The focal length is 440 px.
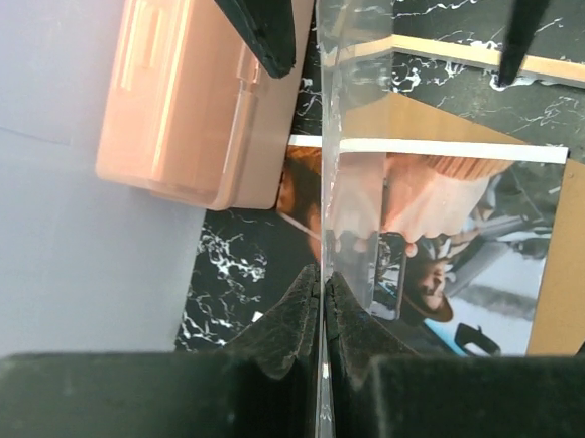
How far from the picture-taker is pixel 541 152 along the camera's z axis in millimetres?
420

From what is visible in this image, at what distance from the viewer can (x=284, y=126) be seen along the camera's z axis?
2.204ft

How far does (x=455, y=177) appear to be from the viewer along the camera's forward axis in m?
0.484

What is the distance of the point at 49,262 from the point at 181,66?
38.1cm

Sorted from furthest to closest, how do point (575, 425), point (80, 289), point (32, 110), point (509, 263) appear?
point (80, 289), point (32, 110), point (509, 263), point (575, 425)

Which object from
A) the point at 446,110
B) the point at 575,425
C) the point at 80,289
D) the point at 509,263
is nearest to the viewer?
the point at 575,425

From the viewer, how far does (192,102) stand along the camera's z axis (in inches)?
22.27

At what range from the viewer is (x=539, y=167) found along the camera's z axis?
420mm

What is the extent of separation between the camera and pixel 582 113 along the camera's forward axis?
402mm

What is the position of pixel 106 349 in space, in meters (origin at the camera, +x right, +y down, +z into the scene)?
(-0.325, 0.231, 0.790)

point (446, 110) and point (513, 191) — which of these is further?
point (446, 110)

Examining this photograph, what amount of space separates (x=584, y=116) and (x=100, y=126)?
668mm

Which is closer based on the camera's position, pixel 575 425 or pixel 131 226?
pixel 575 425

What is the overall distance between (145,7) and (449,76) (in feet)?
1.394

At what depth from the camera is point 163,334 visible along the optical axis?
0.860 meters

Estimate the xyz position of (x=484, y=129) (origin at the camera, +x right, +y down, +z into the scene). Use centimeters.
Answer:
(21.2, -9.9, 46.5)

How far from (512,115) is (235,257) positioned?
1.584 ft

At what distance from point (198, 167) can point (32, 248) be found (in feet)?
1.010

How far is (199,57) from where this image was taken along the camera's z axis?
0.562m

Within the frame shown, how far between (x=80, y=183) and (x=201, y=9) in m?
0.339

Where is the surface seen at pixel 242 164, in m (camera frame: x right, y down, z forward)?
(-0.068, -0.076, 0.619)

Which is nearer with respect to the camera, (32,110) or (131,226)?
(32,110)

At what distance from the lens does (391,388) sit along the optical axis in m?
0.033
